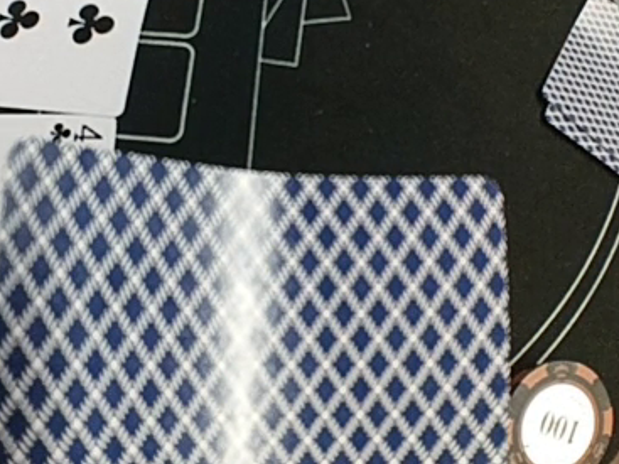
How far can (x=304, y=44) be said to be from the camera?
6.77 inches

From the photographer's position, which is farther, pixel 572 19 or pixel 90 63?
pixel 572 19

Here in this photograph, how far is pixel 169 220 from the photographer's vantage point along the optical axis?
59mm

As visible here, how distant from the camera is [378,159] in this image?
168mm

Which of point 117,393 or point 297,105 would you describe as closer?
point 117,393

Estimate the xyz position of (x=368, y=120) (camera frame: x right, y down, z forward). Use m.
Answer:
(0.018, -0.034, 0.170)

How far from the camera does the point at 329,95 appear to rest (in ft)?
0.556

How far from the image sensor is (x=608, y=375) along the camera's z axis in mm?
165

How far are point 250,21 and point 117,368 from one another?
141 mm

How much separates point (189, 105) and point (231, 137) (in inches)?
0.64

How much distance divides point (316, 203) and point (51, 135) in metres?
0.121

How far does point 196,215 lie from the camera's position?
60 mm

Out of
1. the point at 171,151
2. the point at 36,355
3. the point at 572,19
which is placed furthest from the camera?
the point at 572,19

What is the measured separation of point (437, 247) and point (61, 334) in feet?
0.144

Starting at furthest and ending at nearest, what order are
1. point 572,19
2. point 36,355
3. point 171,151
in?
point 572,19 > point 171,151 > point 36,355

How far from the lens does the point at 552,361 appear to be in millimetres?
153

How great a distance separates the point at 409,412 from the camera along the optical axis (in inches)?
2.52

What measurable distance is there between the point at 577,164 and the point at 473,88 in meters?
0.045

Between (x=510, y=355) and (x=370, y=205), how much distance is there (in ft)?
0.383

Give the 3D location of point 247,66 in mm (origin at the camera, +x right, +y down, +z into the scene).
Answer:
(-19, -50, 168)

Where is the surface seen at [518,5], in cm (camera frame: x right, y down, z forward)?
(7.8, -8.1, 18.8)

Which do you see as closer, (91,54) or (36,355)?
(36,355)

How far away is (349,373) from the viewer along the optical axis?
0.206ft
